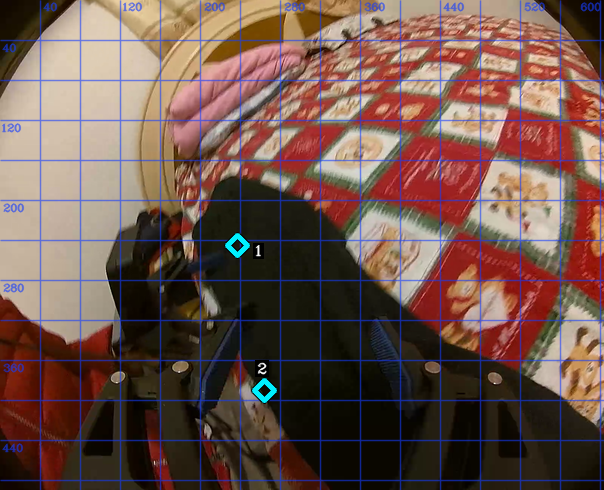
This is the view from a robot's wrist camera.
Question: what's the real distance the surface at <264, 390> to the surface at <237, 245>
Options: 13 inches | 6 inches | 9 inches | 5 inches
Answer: 6 inches

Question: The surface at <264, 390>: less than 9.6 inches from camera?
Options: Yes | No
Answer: Yes

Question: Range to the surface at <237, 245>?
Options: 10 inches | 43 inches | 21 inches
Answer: 10 inches

